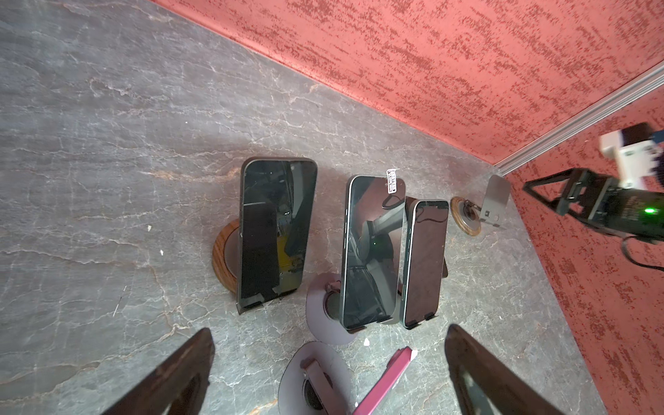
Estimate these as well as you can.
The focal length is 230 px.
the black phone located at (276, 230) horizontal side vs hand = Left.
lateral and vertical gripper move to the pink phone located at (388, 381) = 4 cm right and 8 cm down.
the black phone located at (276, 230) along-axis offset from the gripper tips = 13 cm.
axial distance tip to the pink phone located at (388, 381) = 3 cm.
